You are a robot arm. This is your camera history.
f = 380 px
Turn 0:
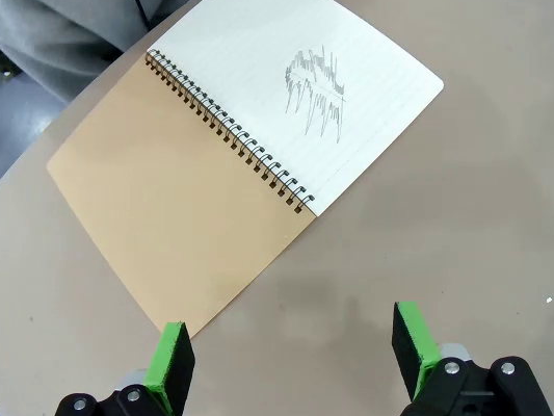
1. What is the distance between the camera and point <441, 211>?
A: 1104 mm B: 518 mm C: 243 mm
C
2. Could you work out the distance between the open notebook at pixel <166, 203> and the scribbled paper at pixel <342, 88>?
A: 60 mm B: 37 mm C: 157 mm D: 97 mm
C
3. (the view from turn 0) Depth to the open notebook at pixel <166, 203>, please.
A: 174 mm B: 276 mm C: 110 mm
B
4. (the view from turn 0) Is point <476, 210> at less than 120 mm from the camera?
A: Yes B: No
B
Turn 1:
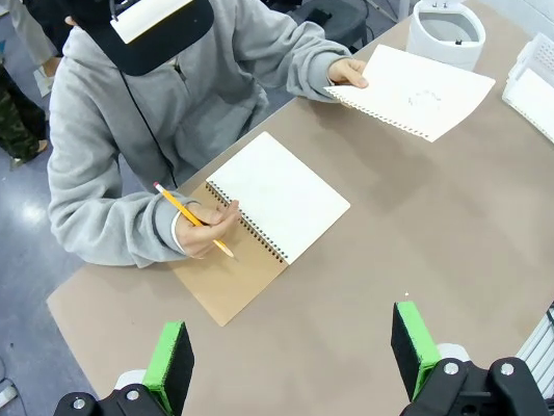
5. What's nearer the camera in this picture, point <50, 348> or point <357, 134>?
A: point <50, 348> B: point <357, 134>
B
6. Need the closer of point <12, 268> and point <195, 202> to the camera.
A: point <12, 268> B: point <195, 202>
B
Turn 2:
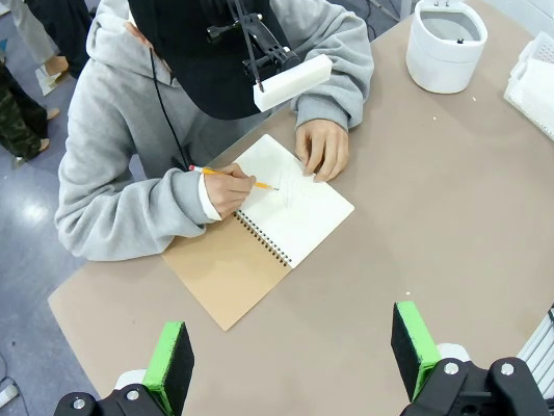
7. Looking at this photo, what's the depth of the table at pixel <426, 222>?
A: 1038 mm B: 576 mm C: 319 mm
B
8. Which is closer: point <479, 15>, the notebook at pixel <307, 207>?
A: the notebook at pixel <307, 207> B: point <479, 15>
A
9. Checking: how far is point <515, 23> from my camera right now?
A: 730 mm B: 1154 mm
A
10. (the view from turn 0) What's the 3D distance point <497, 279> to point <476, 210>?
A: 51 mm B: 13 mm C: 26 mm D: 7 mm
A
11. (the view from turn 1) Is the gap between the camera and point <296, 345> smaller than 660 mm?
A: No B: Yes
B
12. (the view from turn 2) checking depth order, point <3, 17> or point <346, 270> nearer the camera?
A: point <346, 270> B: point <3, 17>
A
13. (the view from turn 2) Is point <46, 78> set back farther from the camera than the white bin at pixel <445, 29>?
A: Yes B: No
A
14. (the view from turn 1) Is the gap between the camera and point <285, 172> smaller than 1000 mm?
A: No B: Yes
B
